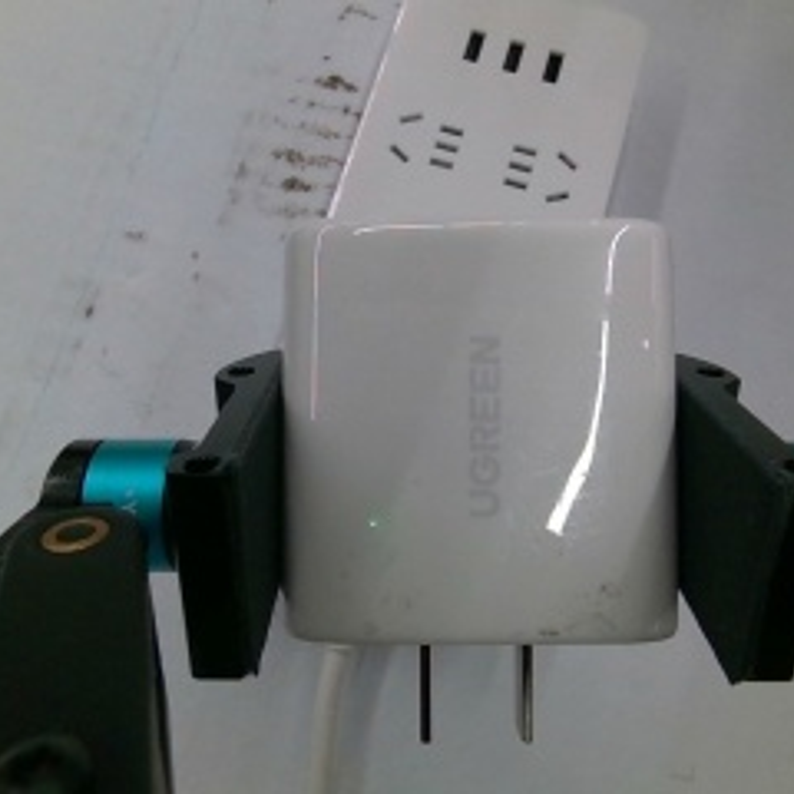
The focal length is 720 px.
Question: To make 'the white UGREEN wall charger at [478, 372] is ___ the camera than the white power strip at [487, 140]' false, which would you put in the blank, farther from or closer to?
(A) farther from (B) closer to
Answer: A

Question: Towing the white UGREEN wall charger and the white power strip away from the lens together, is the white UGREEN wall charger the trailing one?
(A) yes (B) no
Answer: A

